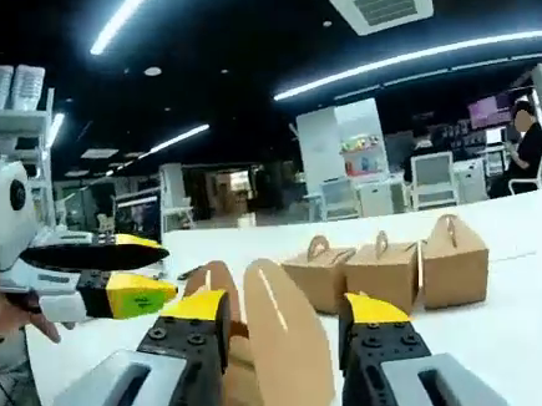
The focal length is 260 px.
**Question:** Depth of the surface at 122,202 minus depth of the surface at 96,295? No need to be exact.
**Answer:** 0.7 m

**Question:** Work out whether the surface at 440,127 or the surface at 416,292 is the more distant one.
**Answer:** the surface at 440,127

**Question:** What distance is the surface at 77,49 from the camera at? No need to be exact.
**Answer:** 1.9 m

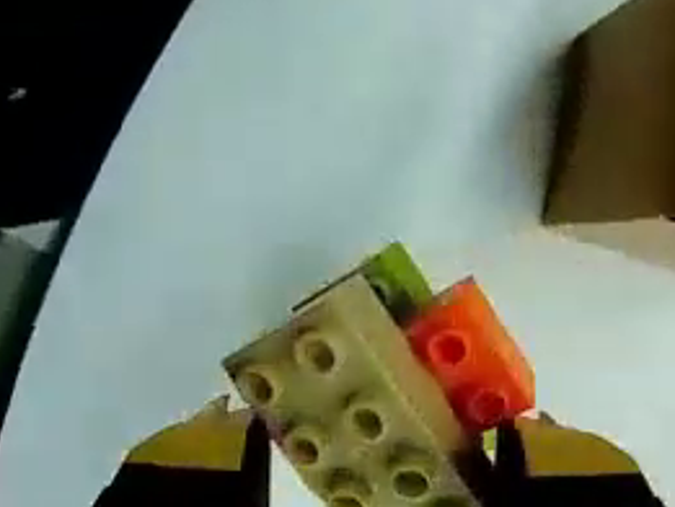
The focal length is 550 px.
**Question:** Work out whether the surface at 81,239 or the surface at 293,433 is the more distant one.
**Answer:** the surface at 81,239

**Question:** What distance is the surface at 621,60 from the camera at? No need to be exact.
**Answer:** 0.2 m

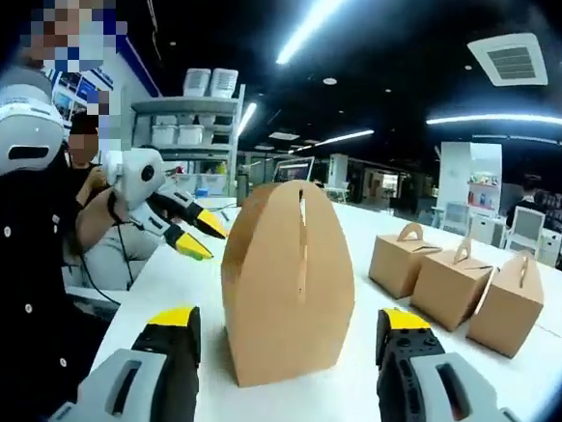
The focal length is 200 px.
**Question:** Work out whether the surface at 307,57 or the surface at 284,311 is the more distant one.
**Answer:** the surface at 307,57

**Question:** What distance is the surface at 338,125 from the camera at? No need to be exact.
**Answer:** 4.7 m

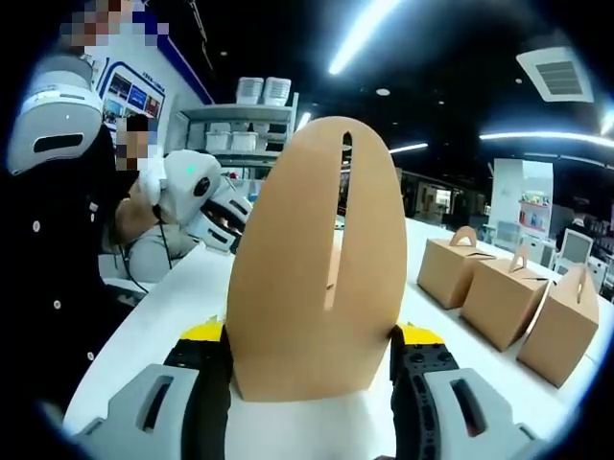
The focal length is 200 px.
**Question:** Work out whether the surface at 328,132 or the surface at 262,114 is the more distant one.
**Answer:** the surface at 262,114

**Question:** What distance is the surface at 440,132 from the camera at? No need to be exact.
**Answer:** 3.4 m

